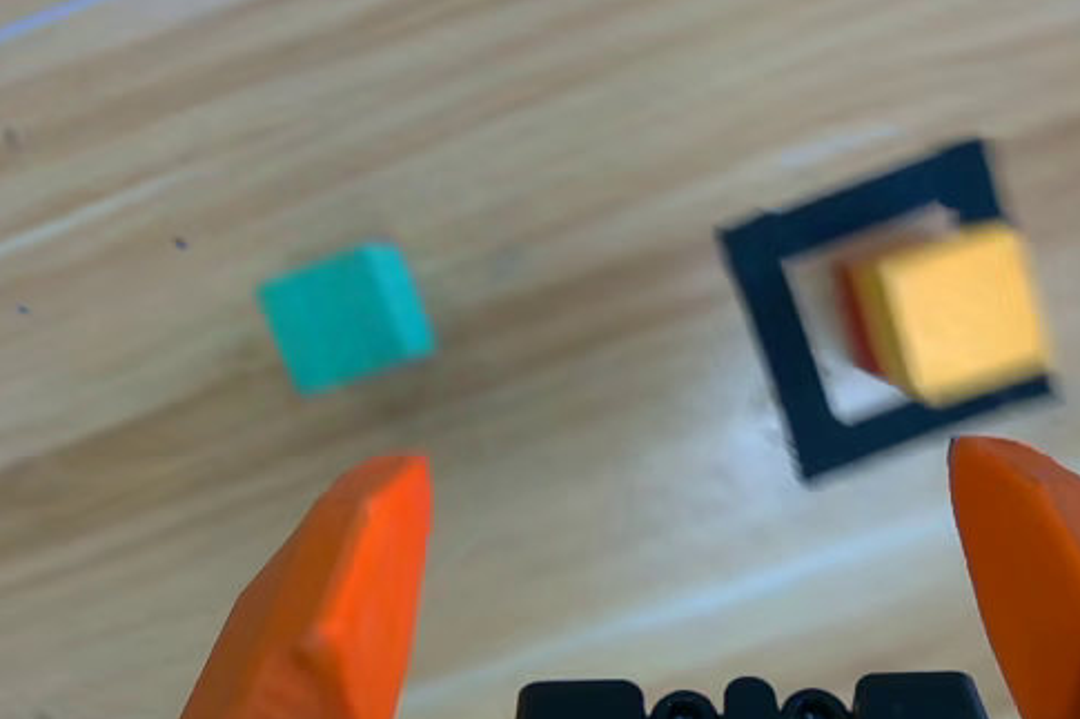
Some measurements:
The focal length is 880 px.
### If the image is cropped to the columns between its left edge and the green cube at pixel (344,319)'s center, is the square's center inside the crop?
No

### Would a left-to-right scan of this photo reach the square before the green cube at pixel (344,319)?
No

